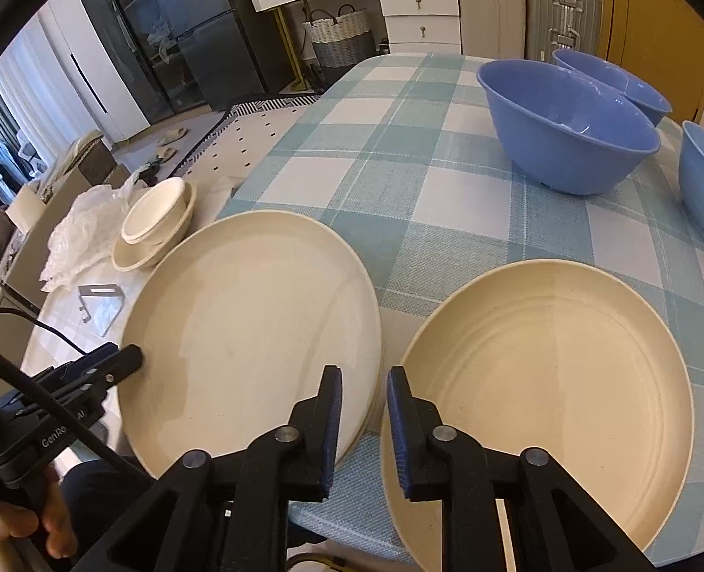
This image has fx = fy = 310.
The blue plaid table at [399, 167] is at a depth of 28.5cm.
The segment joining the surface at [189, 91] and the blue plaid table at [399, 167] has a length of 252.8cm.
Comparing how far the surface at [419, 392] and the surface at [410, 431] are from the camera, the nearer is the surface at [410, 431].
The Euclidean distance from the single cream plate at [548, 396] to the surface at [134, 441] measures 26.5cm.
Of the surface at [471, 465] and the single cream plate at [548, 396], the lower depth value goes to the surface at [471, 465].
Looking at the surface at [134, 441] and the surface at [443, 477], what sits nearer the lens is the surface at [443, 477].
